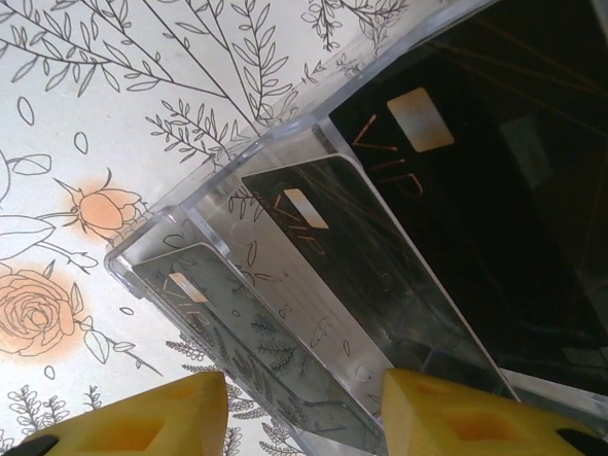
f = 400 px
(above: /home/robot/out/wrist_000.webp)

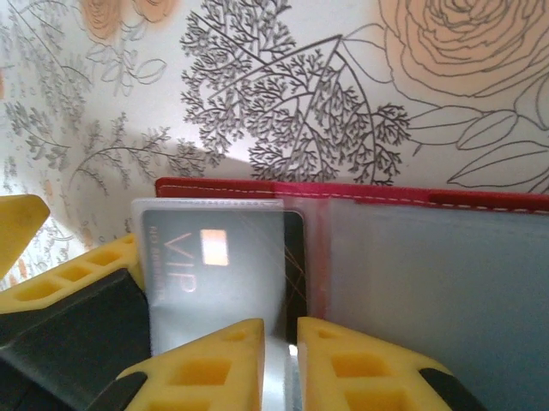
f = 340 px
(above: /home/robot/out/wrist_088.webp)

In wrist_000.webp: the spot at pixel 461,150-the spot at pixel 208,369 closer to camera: the spot at pixel 461,150
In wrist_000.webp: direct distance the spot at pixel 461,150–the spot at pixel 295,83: 3.1 inches
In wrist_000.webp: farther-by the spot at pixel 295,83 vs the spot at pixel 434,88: 2.8 inches
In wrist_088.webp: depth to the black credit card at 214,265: 4.0 inches
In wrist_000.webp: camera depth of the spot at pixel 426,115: 2.5 inches
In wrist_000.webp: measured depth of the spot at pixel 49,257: 4.6 inches
